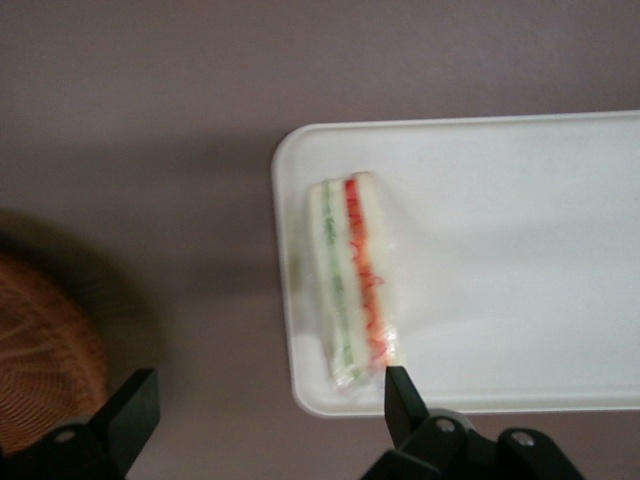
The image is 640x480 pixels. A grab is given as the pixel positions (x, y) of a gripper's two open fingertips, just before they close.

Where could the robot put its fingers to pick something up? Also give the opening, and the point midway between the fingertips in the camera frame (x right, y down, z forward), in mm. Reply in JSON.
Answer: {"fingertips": [[296, 332], [415, 307]], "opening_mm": 83, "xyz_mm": [22, 51, 265]}

